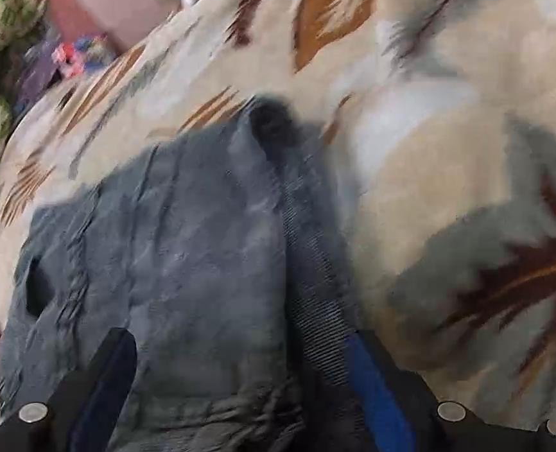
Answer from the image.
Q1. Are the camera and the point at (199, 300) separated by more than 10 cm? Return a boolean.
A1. true

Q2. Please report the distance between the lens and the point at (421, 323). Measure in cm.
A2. It's 12.8 cm away.

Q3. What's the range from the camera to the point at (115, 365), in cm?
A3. Depth: 9.1 cm.

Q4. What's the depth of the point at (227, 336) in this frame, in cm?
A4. Approximately 13.9 cm.

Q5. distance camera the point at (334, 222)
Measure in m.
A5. Depth: 0.163 m.

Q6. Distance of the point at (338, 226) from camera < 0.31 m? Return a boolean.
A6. true

